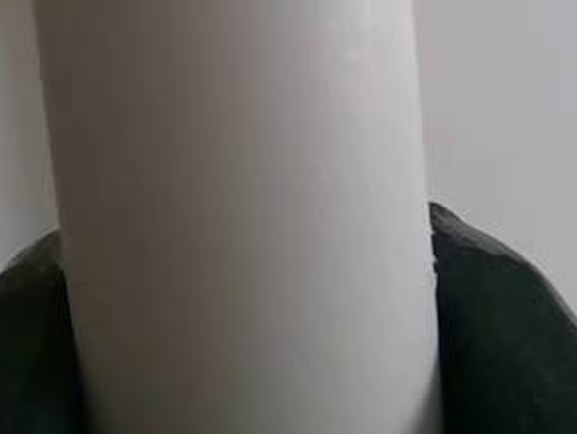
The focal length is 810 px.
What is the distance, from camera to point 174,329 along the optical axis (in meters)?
0.064

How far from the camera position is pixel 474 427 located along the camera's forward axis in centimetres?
6.9

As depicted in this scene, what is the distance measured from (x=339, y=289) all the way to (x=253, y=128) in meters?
0.014

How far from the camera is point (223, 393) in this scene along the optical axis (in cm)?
6.4

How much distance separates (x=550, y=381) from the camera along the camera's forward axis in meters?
0.065

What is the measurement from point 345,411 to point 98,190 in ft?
0.087

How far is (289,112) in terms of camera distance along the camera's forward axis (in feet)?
0.204

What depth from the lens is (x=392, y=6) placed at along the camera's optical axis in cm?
6.8

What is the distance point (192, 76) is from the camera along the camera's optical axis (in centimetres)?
6.1

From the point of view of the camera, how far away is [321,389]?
0.065m

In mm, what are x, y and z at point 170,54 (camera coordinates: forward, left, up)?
(61, 9, 13)

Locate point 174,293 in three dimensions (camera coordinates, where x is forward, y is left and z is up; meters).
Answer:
(0.063, 0.009, -0.006)

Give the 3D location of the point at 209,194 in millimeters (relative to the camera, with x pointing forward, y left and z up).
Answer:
(62, 6, 2)

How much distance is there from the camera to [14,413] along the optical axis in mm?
60

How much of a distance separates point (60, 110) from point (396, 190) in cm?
2.9

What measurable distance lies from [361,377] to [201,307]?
0.046 ft
